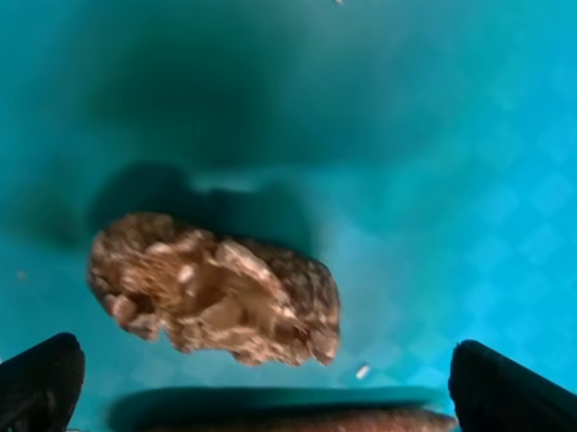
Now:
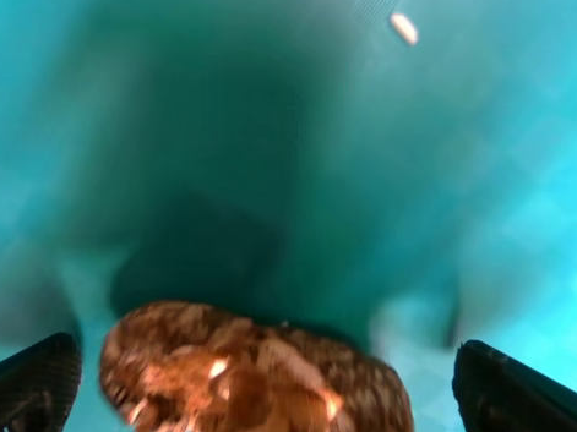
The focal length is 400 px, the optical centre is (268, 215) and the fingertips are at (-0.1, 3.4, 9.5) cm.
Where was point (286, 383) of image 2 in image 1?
[239, 276]
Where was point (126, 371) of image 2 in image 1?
[110, 267]
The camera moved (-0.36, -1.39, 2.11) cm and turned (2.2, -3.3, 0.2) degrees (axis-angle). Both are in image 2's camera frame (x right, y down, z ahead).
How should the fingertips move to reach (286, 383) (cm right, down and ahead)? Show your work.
In image 1: (239, 276)
Lens distortion: small
With the camera's turn undone = (239, 276) rotated by (-2.2, 3.3, -0.2) degrees = (262, 292)
Disparity in y = 292 - 383 = -91 px
Pixels from centre = 292 - 215 = 77 px
Depth = (focal length · move down - pixels from centre · move ahead) / disparity = (400 · (-1.39) - 77 · 2.11) / (-91) = (-556 - 162.47) / (-91) = -718.47 / (-91) = 7.9 cm
Right of the camera = (x - centre x) · depth / focal length = (286 - 268) · 7.9 / 400 = 0.4 cm
Down from the camera = (y - centre y) · depth / focal length = (383 - 215) · 7.9 / 400 = 3.3 cm
Offset = (right, down, depth) - fingertips = (0.4, 3.3, 7.9) - (-0.1, 3.4, 9.5) = (0.5, -0.1, -1.6) cm
Between the fingers? yes
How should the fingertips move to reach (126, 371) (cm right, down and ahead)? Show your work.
In image 1: (110, 267)
Lens distortion: small
With the camera's turn undone = (110, 267) rotated by (-2.2, 3.3, -0.2) degrees = (135, 282)
Disparity in y = 282 - 371 = -89 px
Pixels from centre = 282 - 215 = 67 px
Depth = (focal length · move down - pixels from centre · move ahead) / disparity = (400 · (-1.39) - 67 · 2.11) / (-89) = (-556 - 141.37) / (-89) = -697.37 / (-89) = 7.8 cm
Right of the camera = (x - centre x) · depth / focal length = (126 - 268) · 7.8 / 400 = -2.8 cm
Down from the camera = (y - centre y) · depth / focal length = (371 - 215) · 7.8 / 400 = 3.0 cm
Offset = (right, down, depth) - fingertips = (-2.8, 3.0, 7.8) - (-0.1, 3.4, 9.5) = (-2.7, -0.4, -1.7) cm
Between the fingers? maybe
